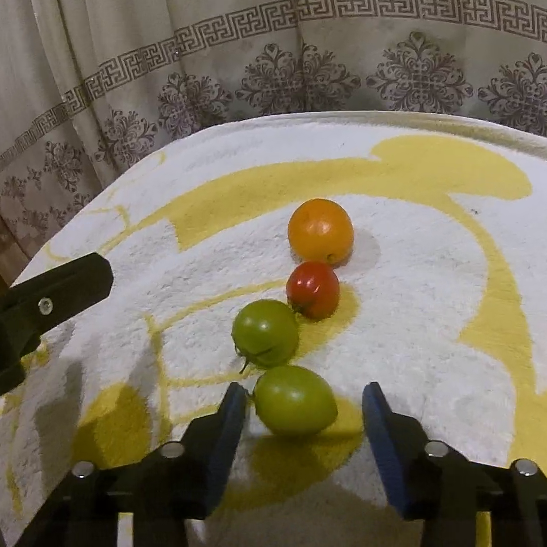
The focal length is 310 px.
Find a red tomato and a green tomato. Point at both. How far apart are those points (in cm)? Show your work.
Red tomato: pixel (313, 290), depth ≈ 14.4 cm
Green tomato: pixel (266, 333), depth ≈ 13.2 cm
Difference in the image plane ≈ 2.8 cm
Depth difference = 14.4 − 13.2 = 1.2 cm
Total distance = √(difference in the image plane² + depth difference²) = √(2.8² + 1.2²) = 3.0 cm
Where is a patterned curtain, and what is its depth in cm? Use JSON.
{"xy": [356, 57], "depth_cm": 29.1}
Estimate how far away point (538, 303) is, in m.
0.133
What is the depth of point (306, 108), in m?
0.389
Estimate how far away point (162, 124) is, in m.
0.413
